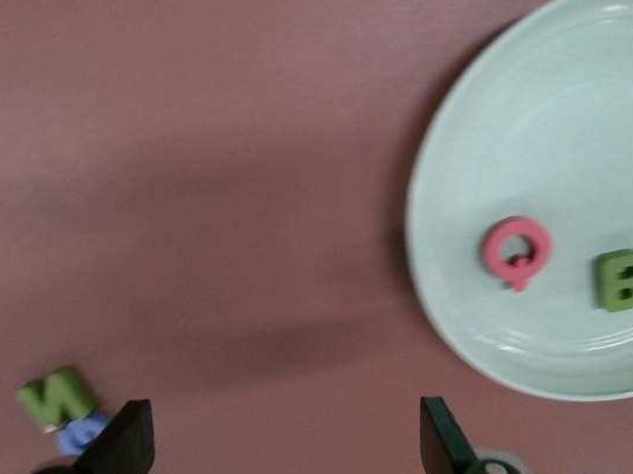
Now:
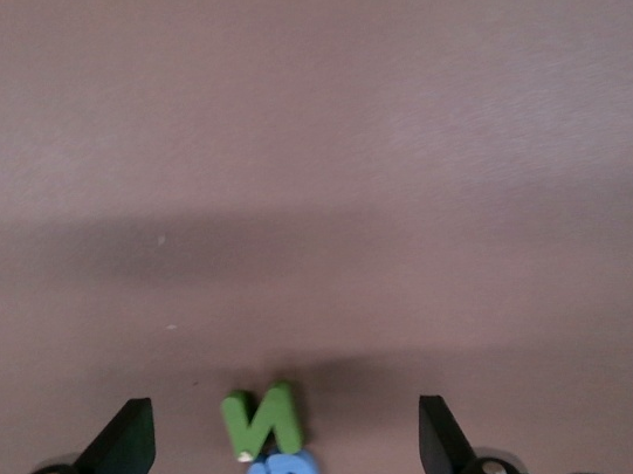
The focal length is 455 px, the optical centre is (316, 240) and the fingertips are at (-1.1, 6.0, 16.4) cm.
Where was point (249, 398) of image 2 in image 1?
[43, 384]
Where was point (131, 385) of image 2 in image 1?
out of view
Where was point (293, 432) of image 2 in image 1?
[79, 402]
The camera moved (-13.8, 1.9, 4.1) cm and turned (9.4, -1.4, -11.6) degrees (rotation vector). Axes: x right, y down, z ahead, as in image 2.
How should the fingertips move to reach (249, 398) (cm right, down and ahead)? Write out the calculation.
In image 1: (43, 384)
Lens distortion: small
With the camera's turn undone = (43, 384) rotated by (-9.4, 1.4, 11.6) degrees = (11, 407)
Shift in x = 11 - 249 = -238 px
Pixels from centre = 11 - 316 = -305 px
Depth = (focal length * move right - pixels from centre * move ahead) / shift = (455 * (-13.8) - (-305) * 4.1) / (-238) = (-6279 - (-1250.5)) / (-238) = -5028.5 / (-238) = 21.1 cm
Right of the camera = (x - centre x) * depth / focal length = (249 - 316) * 21.1 / 455 = -3.1 cm
Down from the camera = (y - centre y) * depth / focal length = (398 - 240) * 21.1 / 455 = 7.3 cm
Offset = (right, down, depth) - fingertips = (-3.1, 7.3, 21.1) - (-1.1, 6.0, 16.4) = (-2.0, 1.3, 4.7) cm
Between the fingers? no
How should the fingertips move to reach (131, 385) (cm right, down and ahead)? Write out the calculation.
In image 1: out of view, so can't triangulate
Estimated depth ~ 21.0 cm
Right of the camera = (x - centre x) * depth / focal length = (131 - 316) * 21.0 / 455 = -8.5 cm
Down from the camera = (y - centre y) * depth / focal length = (385 - 240) * 21.0 / 455 = 6.7 cm
Offset = (right, down, depth) - fingertips = (-8.5, 6.7, 21.0) - (-1.1, 6.0, 16.4) = (-7.4, 0.7, 4.6) cm
Between the fingers? no
